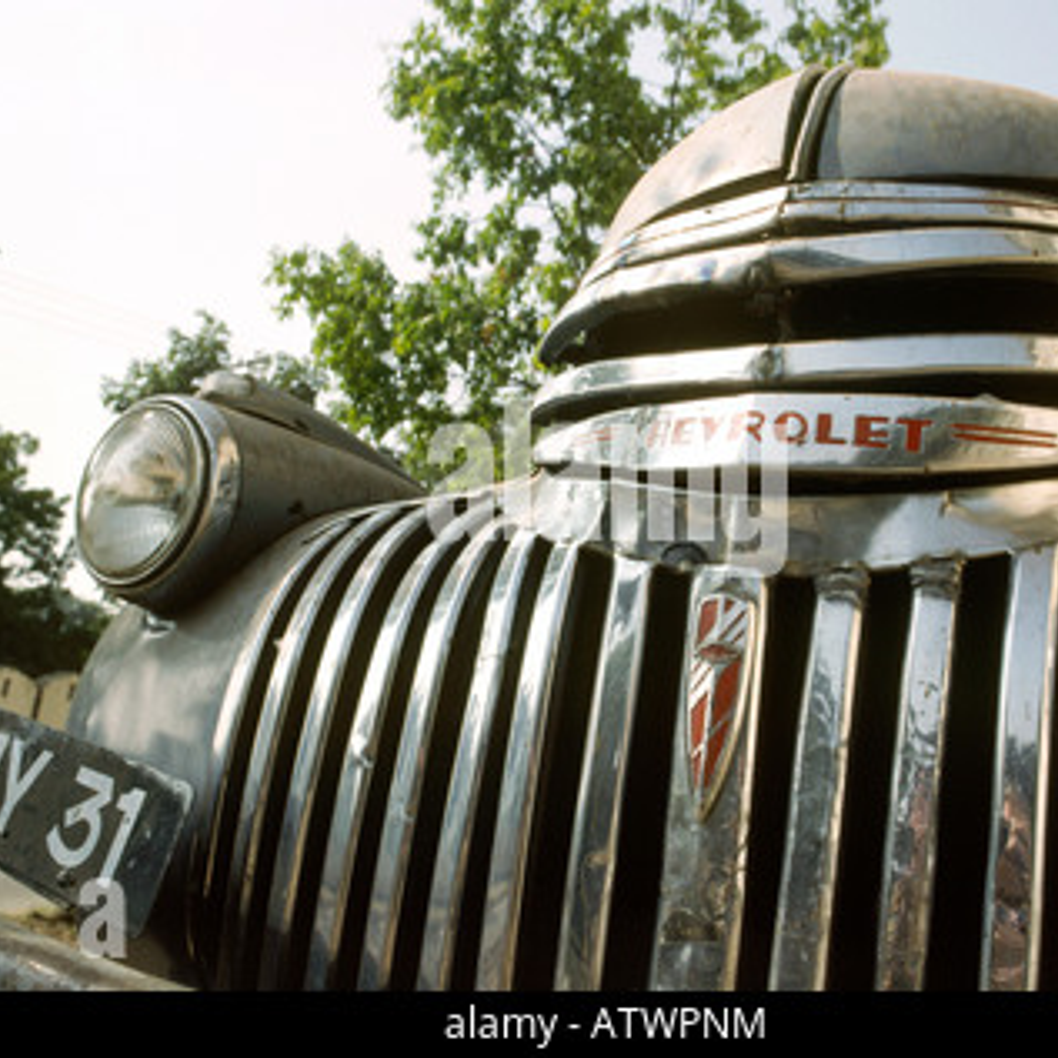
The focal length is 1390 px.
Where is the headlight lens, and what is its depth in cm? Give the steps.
Pixel: (138, 495)
Edges: (108, 582), (171, 408)
Size in pixels = √((171 - 108)² + (582 - 408)²) = 185 px
True size ≈ 18.1 cm
Distance = focal length · true size / size in pixels = 1390 · 18.1 / 185 = 136.0 cm
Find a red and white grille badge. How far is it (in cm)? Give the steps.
Pixel: (715, 692)
Edges: (699, 816), (725, 595)
Size in pixels = √((725 - 699)² + (816 - 595)²) = 223 px
True size ≈ 16.2 cm
Distance = focal length · true size / size in pixels = 1390 · 16.2 / 223 = 101.0 cm
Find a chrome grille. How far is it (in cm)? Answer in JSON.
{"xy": [822, 826], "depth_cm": 95.9}
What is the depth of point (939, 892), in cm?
96.6
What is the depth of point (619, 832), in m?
1.01
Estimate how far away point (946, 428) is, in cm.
104.9
